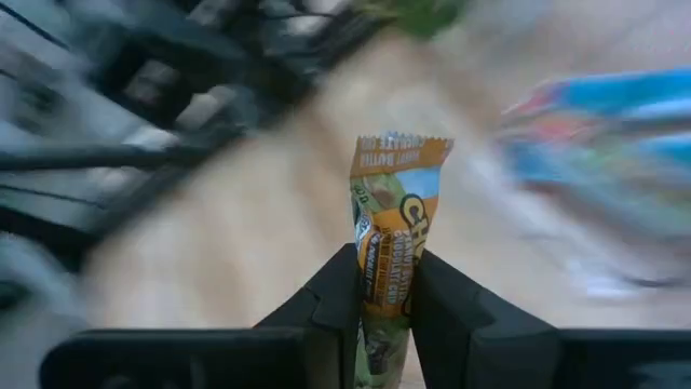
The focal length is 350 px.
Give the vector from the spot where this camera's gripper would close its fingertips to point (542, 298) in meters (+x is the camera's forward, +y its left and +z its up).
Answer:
(0.127, -0.122, -0.051)

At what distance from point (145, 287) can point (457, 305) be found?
0.470 meters

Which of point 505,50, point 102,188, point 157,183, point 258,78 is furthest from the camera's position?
point 102,188

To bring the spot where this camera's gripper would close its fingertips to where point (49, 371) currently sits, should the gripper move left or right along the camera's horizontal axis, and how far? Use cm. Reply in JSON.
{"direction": "left", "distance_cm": 4.1}

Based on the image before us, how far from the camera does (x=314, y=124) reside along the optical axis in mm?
423

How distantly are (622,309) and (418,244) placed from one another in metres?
0.206

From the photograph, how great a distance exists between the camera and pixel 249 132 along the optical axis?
0.461 metres

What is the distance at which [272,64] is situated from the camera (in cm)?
42.8

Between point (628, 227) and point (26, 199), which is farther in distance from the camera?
point (26, 199)

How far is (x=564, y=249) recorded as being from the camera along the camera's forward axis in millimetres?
242

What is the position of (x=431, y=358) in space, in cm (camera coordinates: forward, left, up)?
(7.9, -1.9, -3.7)

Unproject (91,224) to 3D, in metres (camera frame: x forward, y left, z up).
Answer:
(0.512, 0.379, -0.041)

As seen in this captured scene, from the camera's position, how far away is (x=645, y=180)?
211 millimetres

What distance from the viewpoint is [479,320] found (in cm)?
6.1

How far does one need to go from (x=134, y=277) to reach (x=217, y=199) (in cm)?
15.4

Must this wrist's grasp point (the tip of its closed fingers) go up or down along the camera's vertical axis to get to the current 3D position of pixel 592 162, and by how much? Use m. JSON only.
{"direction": "up", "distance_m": 0.040}

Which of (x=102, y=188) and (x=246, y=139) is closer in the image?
(x=246, y=139)

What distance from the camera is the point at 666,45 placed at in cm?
27.0

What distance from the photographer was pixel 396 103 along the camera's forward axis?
377mm

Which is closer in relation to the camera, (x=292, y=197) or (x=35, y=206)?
(x=292, y=197)

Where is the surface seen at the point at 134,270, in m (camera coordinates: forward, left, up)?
(0.463, 0.284, -0.099)

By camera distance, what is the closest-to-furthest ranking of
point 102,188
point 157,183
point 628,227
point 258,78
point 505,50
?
point 628,227 < point 505,50 < point 258,78 < point 157,183 < point 102,188

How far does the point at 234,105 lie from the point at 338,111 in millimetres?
153

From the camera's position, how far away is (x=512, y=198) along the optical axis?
0.900ft

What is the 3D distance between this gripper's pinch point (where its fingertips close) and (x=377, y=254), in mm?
24

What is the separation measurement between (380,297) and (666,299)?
0.219 meters

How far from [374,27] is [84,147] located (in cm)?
39.2
